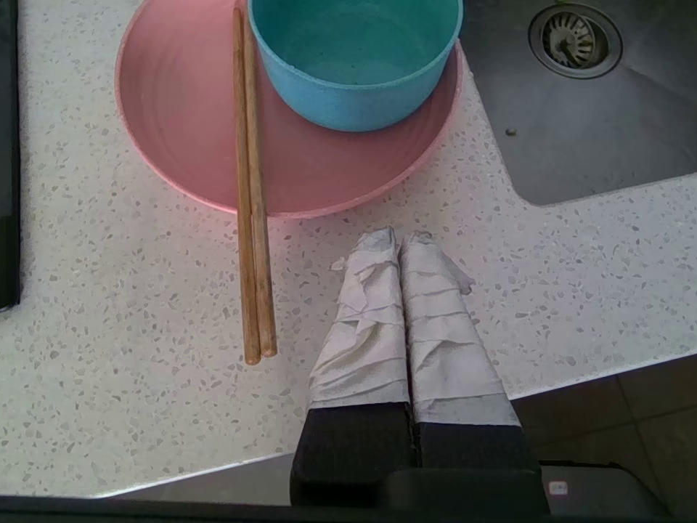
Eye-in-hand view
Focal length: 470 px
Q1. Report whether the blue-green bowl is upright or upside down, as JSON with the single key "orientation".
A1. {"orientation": "upright"}

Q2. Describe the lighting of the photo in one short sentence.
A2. The countertop is lit by soft, fairly even light, while the floor at the lower right is dark.

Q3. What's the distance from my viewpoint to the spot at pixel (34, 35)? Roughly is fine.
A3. 32 centimetres

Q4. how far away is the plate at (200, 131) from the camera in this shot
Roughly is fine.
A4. 28 centimetres

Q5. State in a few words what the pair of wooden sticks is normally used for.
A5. Picking up food

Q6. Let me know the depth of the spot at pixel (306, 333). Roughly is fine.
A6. 25 centimetres

